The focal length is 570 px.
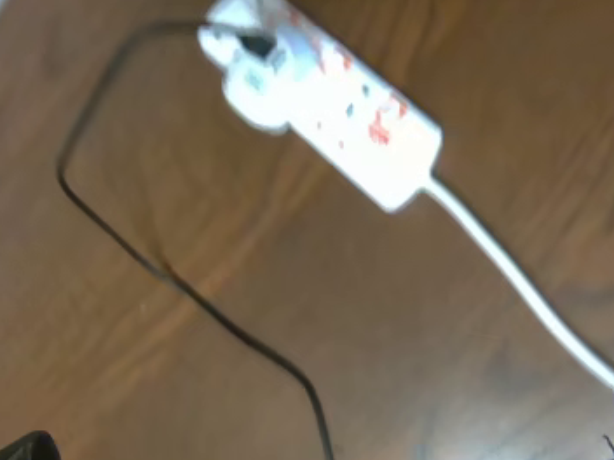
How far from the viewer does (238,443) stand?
454 millimetres

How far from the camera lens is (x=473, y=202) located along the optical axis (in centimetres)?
40.1

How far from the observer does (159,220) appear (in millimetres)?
480

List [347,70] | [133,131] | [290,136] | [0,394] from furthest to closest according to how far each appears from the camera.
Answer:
[0,394]
[133,131]
[290,136]
[347,70]

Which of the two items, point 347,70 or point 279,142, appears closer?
point 347,70

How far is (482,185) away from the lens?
39.9 centimetres

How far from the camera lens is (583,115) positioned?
0.379 meters

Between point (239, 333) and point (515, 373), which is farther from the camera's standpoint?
point (239, 333)

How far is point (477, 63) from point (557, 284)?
0.166 meters

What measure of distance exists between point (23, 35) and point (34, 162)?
117 mm

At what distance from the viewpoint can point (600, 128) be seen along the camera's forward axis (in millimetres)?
375

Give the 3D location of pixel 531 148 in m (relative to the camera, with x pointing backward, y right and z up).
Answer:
(-0.389, 0.156, 0.056)

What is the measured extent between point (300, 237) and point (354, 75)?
0.416 feet

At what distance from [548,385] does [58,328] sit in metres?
0.412

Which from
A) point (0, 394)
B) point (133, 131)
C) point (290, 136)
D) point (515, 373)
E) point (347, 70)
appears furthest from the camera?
point (0, 394)

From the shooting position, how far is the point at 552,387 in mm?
379

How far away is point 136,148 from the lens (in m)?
0.488

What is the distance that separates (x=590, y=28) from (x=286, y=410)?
0.353m

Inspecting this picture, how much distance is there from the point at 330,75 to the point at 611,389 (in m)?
0.292

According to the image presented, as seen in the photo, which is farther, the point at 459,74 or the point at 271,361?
the point at 271,361

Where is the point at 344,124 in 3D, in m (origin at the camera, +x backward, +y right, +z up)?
(-0.410, 0.027, 0.075)

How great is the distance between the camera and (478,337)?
396 mm

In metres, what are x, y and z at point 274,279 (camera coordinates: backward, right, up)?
(-0.447, -0.025, -0.039)
